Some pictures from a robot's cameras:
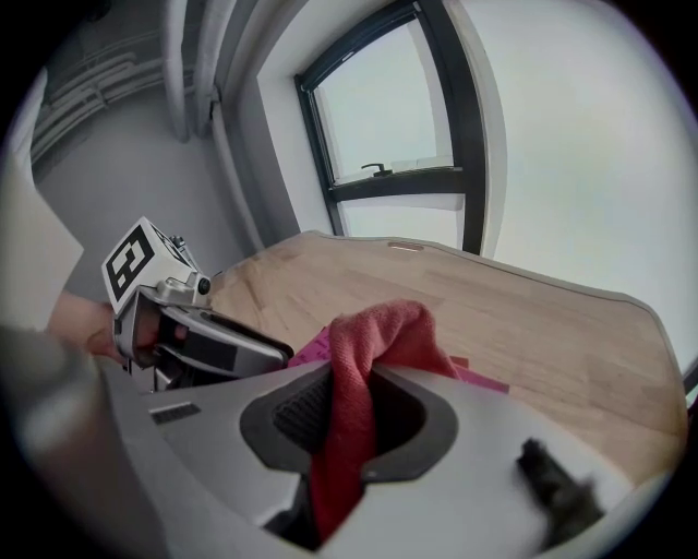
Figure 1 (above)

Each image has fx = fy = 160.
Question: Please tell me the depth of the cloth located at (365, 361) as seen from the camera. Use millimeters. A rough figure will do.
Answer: 90

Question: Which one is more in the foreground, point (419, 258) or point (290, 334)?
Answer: point (290, 334)

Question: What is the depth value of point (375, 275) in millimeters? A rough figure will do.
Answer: 354

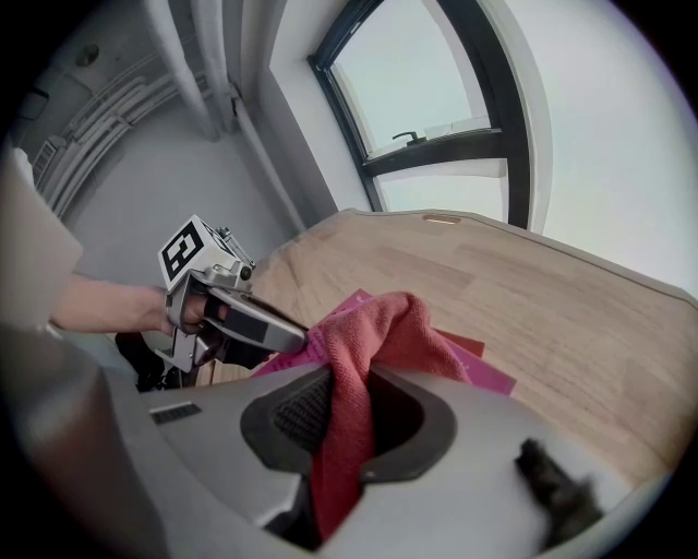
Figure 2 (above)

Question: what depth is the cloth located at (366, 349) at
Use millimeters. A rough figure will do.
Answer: 95

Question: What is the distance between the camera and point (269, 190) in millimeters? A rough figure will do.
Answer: 1517

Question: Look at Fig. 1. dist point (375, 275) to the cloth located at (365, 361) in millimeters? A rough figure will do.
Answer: 273

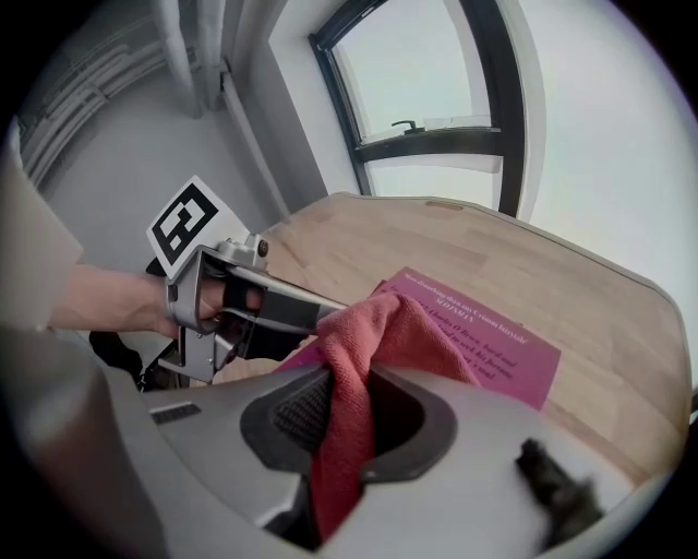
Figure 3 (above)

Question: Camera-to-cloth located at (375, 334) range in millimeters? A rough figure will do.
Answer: 103

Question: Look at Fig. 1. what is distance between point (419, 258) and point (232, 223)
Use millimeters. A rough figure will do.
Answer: 1786

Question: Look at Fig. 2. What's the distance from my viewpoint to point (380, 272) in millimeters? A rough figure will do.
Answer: 313

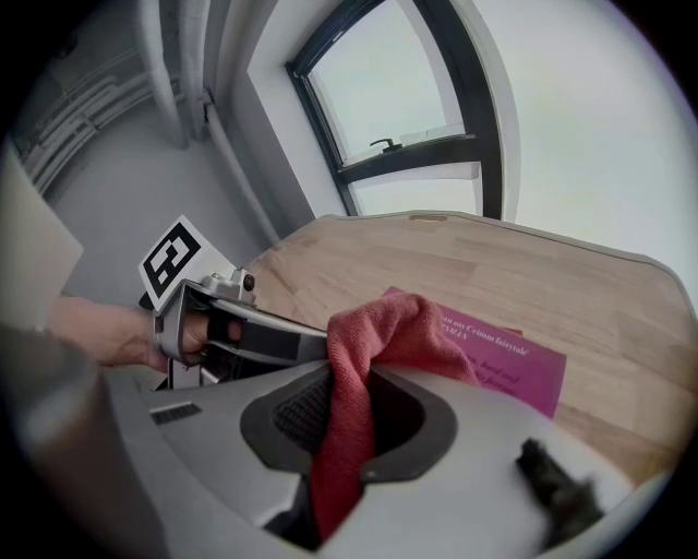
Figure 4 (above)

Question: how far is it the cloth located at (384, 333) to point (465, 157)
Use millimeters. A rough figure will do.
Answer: 756

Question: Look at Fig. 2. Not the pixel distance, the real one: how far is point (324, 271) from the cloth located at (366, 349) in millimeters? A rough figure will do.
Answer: 332

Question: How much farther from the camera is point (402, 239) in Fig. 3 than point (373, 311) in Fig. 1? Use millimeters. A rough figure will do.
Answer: 231

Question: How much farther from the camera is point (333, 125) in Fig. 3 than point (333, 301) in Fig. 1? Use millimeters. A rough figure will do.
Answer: 508

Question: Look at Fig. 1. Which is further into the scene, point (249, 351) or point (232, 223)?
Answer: point (232, 223)

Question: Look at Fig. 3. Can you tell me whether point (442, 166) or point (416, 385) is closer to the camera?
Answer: point (416, 385)

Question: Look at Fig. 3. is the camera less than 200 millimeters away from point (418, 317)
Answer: Yes.

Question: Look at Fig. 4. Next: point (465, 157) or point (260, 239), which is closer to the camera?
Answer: point (465, 157)

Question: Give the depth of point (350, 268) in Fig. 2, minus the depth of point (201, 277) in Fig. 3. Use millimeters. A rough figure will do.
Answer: 287

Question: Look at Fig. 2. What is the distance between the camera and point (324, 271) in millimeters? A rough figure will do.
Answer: 413

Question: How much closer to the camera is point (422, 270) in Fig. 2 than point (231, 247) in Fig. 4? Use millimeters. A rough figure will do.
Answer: 1232

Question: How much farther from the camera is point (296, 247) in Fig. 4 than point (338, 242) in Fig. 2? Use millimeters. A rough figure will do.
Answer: 124

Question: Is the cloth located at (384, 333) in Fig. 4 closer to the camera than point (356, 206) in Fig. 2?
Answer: Yes.

